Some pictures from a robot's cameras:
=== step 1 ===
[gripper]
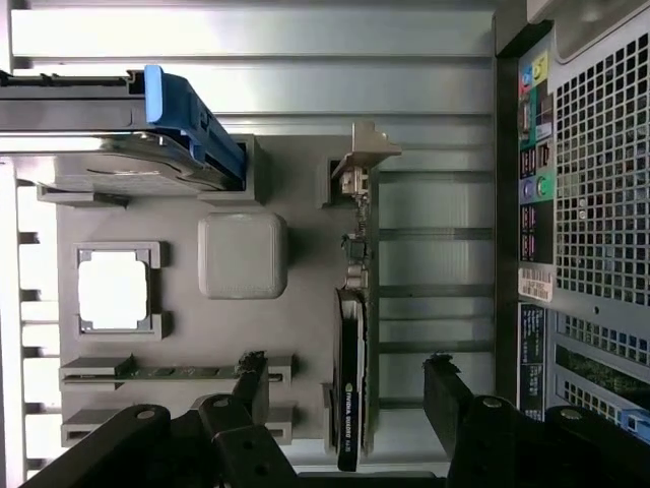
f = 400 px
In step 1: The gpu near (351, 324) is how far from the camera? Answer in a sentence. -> The gpu near (351, 324) is at a depth of 19.8 centimeters.
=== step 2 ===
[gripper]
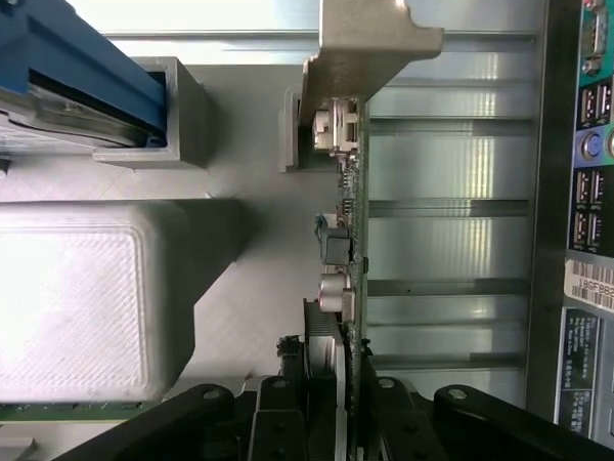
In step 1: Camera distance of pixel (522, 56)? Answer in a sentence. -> Seen from the camera, pixel (522, 56) lies at a depth of 25.4 centimeters.
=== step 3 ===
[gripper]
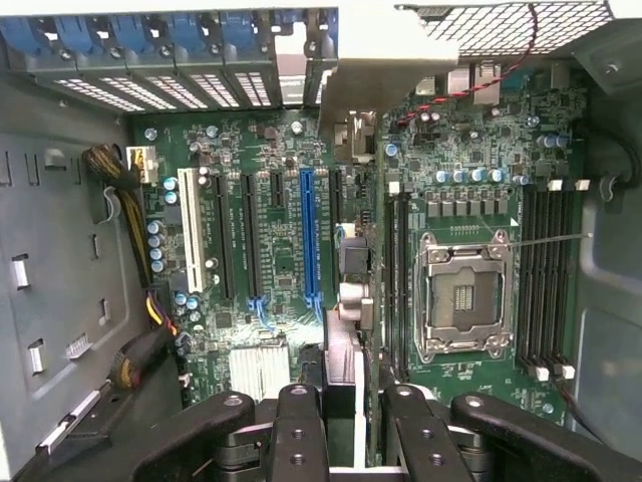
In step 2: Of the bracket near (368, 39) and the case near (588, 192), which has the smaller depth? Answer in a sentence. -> Comparing the bracket near (368, 39) and the case near (588, 192), the smaller distance from the camera belongs to the bracket.
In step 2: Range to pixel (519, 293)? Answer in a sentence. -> Along the camera's viewing axis, pixel (519, 293) is 20.3 centimeters out.
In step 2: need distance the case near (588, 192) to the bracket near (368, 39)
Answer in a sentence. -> The distance separating the case near (588, 192) and the bracket near (368, 39) is roughly 14.9 centimeters.
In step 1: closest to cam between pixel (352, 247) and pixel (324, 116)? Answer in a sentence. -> Measured from the camera, the closer of pixel (352, 247) and pixel (324, 116) is pixel (352, 247).
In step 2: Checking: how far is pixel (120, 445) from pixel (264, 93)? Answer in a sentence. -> Pixel (120, 445) and pixel (264, 93) sit about 15.4 centimeters from each other.
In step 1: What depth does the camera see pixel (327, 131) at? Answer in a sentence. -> Pixel (327, 131) is at a depth of 27.5 centimeters.
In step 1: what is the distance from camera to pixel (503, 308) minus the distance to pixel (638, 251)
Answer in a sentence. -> Depth-wise, pixel (503, 308) exceeds pixel (638, 251) by 9.8 centimeters.
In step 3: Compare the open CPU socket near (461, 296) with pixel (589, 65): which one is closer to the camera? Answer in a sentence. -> Of the open CPU socket near (461, 296) and pixel (589, 65), the lower depth value goes to pixel (589, 65).
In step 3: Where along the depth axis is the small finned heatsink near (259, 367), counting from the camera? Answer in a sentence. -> The distance from the camera to the small finned heatsink near (259, 367) is 29.7 centimeters.
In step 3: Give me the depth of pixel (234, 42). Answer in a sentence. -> The camera sees pixel (234, 42) at a depth of 15.8 centimeters.
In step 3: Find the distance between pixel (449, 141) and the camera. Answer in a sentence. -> Pixel (449, 141) lies at roughly 28.2 centimeters from the camera.
